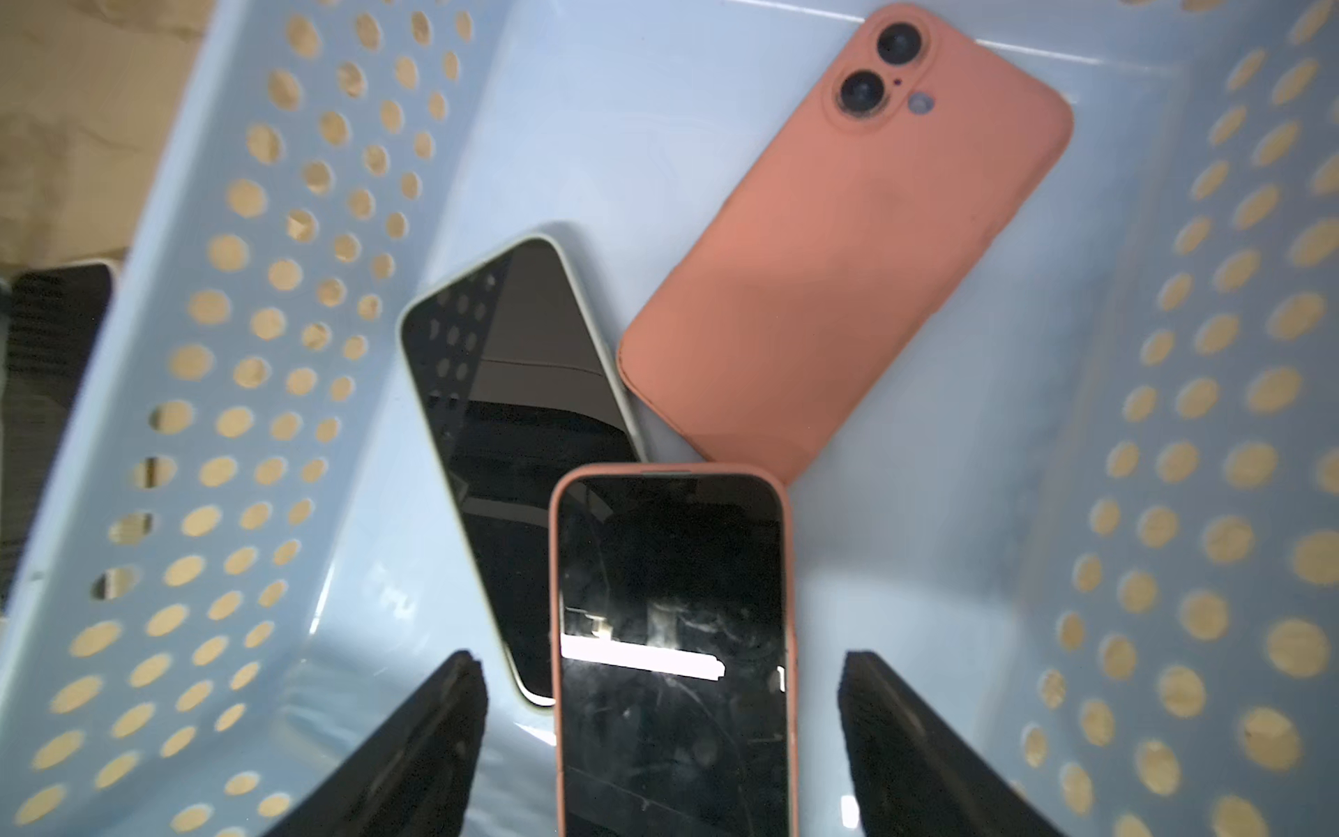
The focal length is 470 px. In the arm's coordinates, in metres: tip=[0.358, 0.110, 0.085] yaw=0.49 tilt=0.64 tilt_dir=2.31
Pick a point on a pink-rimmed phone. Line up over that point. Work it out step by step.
Pink-rimmed phone: pixel (670, 638)
Spot straight below the gripper: (695, 617)
Gap right in the picture ≈ -0.008 m
Gap up in the picture ≈ -0.007 m
Picture right, in the arm's axes = (cos(yaw), sin(yaw)) = (cos(0.49), sin(0.49)) = (0.882, 0.471)
Picture up, in the arm's axes = (-sin(yaw), cos(yaw)) = (-0.471, 0.882)
Move = gap right × picture right + gap up × picture up = -0.008 × (0.882, 0.471) + (-0.007) × (-0.471, 0.882) = (-0.004, -0.010) m
Goal = tip + move = (0.358, 0.110) + (-0.004, -0.010) = (0.354, 0.100) m
Distance to move = √((-0.004)² + (-0.010)²) = 0.011 m
Lined up already (within 0.02 m)? 0.011 < 0.02, so yes
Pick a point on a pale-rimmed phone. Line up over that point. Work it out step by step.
Pale-rimmed phone: pixel (508, 420)
Spot straight below the gripper: (695, 617)
Gap right in the picture ≈ -0.069 m
Gap up in the picture ≈ 0.060 m
Picture right, in the arm's axes = (cos(yaw), sin(yaw)) = (cos(0.49), sin(0.49)) = (0.882, 0.471)
Picture up, in the arm's axes = (-sin(yaw), cos(yaw)) = (-0.471, 0.882)
Move = gap right × picture right + gap up × picture up = -0.069 × (0.882, 0.471) + 0.060 × (-0.471, 0.882) = (-0.089, 0.020) m
Goal = tip + move = (0.358, 0.110) + (-0.089, 0.020) = (0.269, 0.130) m
Distance to move = √((-0.089)² + 0.020²) = 0.091 m
Lined up already (within 0.02 m)? 0.091 ≥ 0.02, so no
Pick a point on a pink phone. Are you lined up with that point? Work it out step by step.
Pink phone: pixel (840, 268)
Spot straight below the gripper: (695, 617)
Gap right in the picture ≈ 0.048 m
Gap up in the picture ≈ 0.103 m
Picture right, in the arm's axes = (cos(yaw), sin(yaw)) = (cos(0.49), sin(0.49)) = (0.882, 0.471)
Picture up, in the arm's axes = (-sin(yaw), cos(yaw)) = (-0.471, 0.882)
Move = gap right × picture right + gap up × picture up = 0.048 × (0.882, 0.471) + 0.103 × (-0.471, 0.882) = (-0.006, 0.113) m
Goal = tip + move = (0.358, 0.110) + (-0.006, 0.113) = (0.352, 0.223) m
Distance to move = √((-0.006)² + 0.113²) = 0.113 m
Lined up (within 0.02 m)? 0.113 ≥ 0.02, so no
